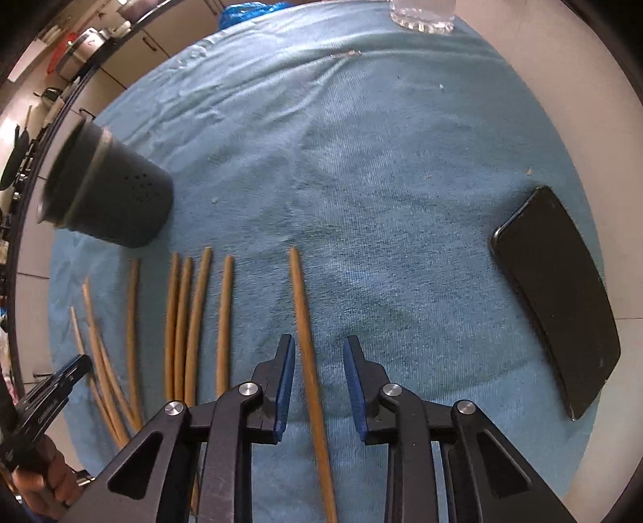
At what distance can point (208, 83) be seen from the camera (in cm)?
18.9

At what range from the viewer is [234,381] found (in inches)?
5.53

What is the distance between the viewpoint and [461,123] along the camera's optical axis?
129mm

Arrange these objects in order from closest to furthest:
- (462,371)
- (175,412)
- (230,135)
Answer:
(175,412) < (462,371) < (230,135)

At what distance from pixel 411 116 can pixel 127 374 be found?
0.313m

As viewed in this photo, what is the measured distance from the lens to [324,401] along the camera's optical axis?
12.8 centimetres

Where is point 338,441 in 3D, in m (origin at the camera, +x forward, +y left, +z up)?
(0.122, -0.013, -0.096)

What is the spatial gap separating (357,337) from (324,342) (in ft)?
0.072

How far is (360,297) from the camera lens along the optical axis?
0.430ft

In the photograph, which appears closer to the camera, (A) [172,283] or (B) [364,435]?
(B) [364,435]

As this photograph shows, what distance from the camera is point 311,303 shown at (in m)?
0.137

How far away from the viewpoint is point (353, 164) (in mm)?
142

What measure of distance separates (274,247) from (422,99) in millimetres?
157

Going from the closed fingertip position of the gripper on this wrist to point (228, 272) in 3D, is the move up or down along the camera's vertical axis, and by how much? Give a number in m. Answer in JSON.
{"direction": "up", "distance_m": 0.040}

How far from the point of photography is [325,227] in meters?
0.140

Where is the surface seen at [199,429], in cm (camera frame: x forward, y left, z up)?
(6.3, 3.8, -4.9)

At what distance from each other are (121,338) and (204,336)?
0.350 feet

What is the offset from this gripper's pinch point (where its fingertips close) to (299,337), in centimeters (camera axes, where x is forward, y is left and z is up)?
(0.5, 1.1, 0.4)

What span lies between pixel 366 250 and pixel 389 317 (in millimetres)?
38

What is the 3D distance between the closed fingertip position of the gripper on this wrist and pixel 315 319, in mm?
15

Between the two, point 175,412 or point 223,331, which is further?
point 223,331

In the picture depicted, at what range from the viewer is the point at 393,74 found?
145 millimetres

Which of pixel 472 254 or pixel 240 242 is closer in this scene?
pixel 472 254

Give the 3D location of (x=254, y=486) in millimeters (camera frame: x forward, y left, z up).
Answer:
(127, 45, -151)

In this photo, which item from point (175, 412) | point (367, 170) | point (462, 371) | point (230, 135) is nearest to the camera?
point (175, 412)

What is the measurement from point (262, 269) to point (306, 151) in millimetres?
83

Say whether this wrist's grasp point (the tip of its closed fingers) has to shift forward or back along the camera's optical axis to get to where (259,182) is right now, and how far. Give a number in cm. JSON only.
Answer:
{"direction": "forward", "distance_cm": 2.5}
